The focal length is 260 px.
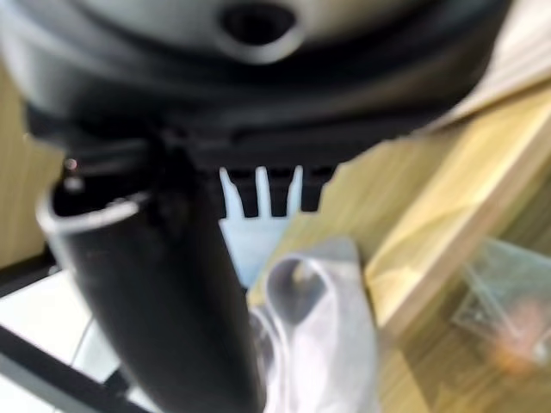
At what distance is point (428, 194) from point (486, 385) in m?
0.203

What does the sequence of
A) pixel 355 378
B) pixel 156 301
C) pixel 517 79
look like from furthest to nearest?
pixel 355 378 > pixel 517 79 > pixel 156 301

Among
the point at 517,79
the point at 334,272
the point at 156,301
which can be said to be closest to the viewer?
the point at 156,301

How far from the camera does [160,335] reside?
66 millimetres

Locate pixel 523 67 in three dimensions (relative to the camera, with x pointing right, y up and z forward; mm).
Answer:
(116, 69, 119)

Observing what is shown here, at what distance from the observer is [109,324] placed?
0.063 meters

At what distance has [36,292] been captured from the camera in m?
0.270

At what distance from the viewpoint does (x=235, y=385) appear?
8.5 cm

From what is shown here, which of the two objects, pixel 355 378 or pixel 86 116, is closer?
pixel 86 116

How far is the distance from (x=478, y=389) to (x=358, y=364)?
0.627 feet

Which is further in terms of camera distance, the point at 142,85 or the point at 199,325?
the point at 199,325

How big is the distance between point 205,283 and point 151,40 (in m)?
0.053

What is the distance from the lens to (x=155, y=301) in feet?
0.202

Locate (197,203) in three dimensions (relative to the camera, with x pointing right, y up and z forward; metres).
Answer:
(-0.019, 0.003, 0.063)

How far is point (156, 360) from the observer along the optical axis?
0.070 meters

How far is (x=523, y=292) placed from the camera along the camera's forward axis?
23.0 centimetres

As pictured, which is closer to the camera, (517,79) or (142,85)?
(142,85)

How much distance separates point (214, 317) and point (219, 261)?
1.6cm

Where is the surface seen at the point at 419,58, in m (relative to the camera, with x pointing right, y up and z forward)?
(0.025, 0.027, 0.044)

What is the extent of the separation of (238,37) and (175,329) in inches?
2.62

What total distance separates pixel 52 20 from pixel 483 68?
3.04 inches

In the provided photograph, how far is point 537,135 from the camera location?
0.127 m

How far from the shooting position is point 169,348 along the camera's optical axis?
6.9 centimetres
